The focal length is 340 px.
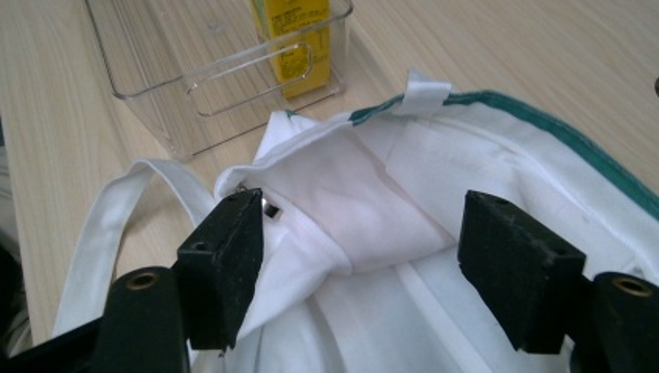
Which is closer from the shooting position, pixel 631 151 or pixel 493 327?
pixel 493 327

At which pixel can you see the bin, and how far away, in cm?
(195, 86), 20.4 cm

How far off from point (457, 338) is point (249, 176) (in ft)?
0.525

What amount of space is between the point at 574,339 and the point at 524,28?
335 millimetres

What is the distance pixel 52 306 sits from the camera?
217 millimetres

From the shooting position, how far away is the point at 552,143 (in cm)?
19.0

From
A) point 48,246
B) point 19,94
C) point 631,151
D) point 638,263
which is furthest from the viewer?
point 19,94

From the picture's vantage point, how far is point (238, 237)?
0.259 ft

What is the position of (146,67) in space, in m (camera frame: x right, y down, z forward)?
(-0.163, -0.106, 0.301)

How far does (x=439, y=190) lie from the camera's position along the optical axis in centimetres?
20.8

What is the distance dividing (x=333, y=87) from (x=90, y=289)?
8.89 inches

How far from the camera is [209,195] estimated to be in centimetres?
19.7

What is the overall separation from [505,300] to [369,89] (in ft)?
0.778

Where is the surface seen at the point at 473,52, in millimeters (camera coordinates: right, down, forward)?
(131, -122, 305)

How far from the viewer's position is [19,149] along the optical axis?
267 mm

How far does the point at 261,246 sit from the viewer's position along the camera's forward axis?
3.88 inches

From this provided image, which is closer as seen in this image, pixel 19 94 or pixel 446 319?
pixel 446 319

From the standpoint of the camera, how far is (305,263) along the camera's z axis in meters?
0.186
